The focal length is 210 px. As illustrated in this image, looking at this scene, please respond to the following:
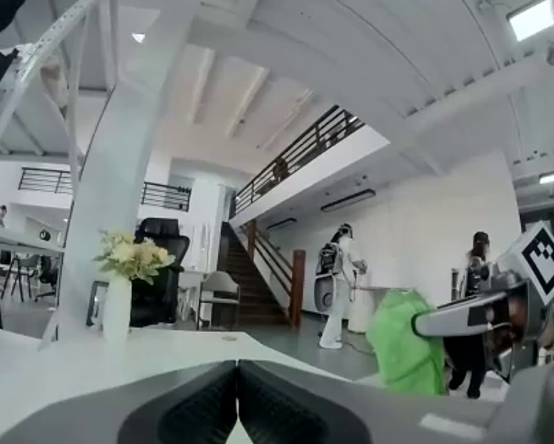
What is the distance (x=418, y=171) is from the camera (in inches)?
137.02

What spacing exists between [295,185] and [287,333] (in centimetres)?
280.3

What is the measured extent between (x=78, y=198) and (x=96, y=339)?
1.680ft

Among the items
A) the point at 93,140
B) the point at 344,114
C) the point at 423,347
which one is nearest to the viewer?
the point at 423,347

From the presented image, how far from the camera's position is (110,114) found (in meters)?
0.676

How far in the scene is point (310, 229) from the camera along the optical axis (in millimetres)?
5296

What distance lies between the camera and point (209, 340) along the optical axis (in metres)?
0.569

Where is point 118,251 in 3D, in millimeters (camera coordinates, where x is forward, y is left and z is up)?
(430, 402, -63)

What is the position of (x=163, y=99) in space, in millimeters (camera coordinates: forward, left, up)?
(951, 567, 683)

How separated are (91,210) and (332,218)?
471.3 cm

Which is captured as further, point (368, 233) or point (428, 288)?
point (368, 233)

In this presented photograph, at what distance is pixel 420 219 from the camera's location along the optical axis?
336.2 centimetres

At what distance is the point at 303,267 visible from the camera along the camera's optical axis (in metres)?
3.628

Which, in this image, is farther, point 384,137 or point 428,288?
point 428,288

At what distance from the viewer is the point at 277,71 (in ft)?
5.343

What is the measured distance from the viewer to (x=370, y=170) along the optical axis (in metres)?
3.637

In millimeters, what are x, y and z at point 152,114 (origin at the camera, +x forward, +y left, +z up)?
(780, 517, 497)

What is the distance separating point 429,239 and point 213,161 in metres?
5.613

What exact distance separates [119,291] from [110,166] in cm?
50.9

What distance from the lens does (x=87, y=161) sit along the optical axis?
593 millimetres

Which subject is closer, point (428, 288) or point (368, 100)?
point (368, 100)

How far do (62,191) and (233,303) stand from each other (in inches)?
221.41

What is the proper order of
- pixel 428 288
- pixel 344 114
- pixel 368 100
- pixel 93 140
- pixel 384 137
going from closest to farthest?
pixel 93 140
pixel 368 100
pixel 384 137
pixel 428 288
pixel 344 114
